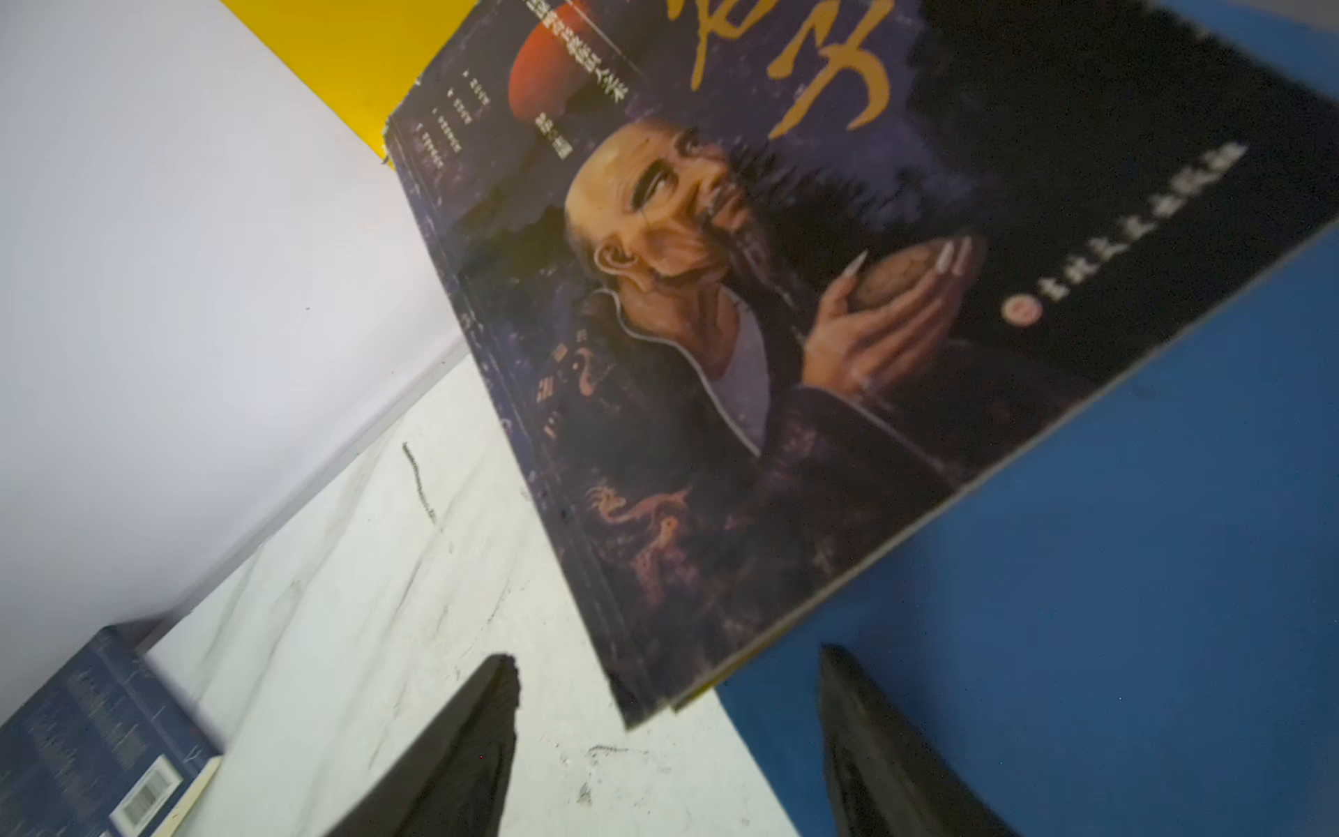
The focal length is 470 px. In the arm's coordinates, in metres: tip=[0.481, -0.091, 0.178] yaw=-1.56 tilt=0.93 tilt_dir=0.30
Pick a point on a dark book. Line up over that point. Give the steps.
Dark book: pixel (797, 328)
Spot straight below the gripper: (657, 674)
Error right in the image: about 0.036 m
Error up in the image: about 0.058 m
Image right, in the arm's axes = (cos(yaw), sin(yaw)) = (cos(-1.56), sin(-1.56)) = (0.011, -1.000)
Image up, in the arm's axes = (-sin(yaw), cos(yaw)) = (1.000, 0.011)
Move = error right * image right + error up * image up = 0.036 * (0.011, -1.000) + 0.058 * (1.000, 0.011) = (0.058, -0.035) m
New position = tip + move = (0.481, -0.091) + (0.058, -0.035) = (0.539, -0.126) m
Distance to move = sqrt(0.058^2 + (-0.035)^2) = 0.068 m
Lined up already (within 0.02 m)? 0.068 >= 0.02, so no
